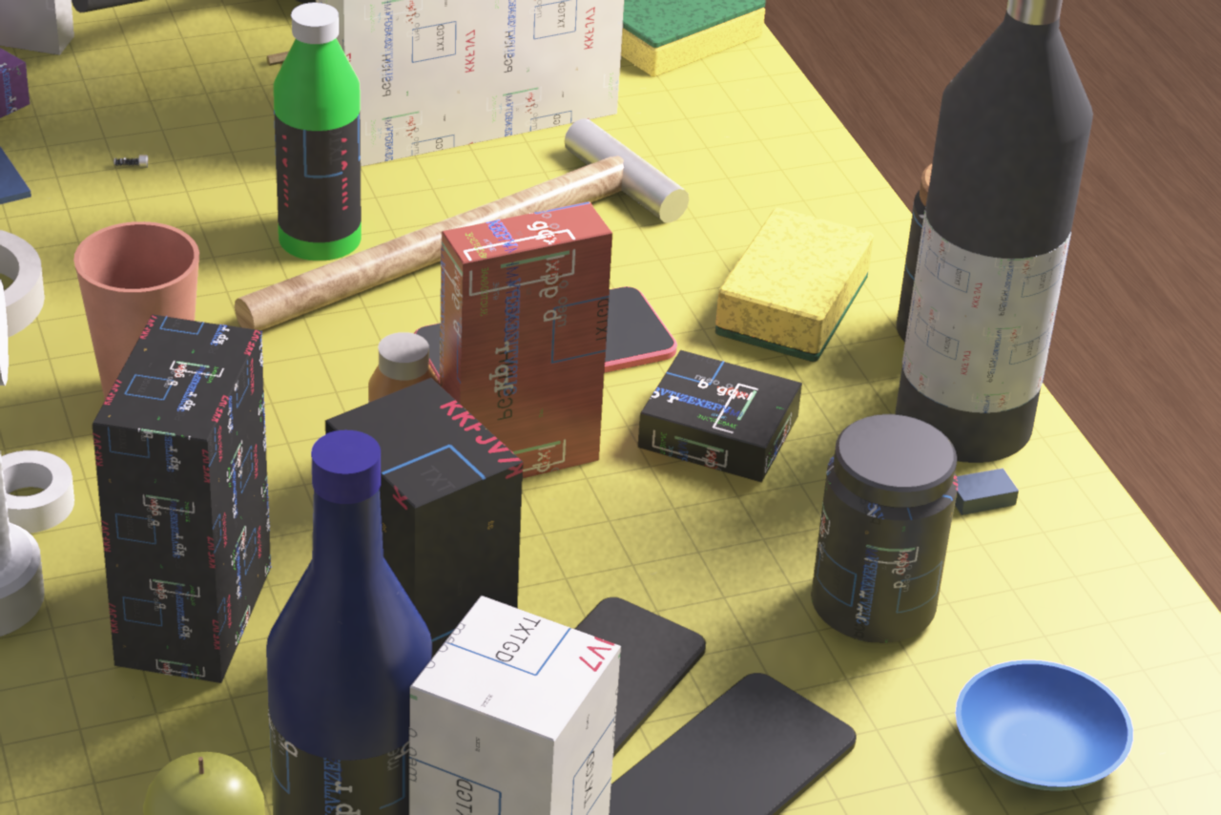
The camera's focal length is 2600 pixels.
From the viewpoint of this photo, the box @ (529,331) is 1.52 m away.
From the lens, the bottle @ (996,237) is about 1.52 m away.
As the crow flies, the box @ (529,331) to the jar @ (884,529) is 0.24 m.
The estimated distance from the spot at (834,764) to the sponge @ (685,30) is 0.74 m.
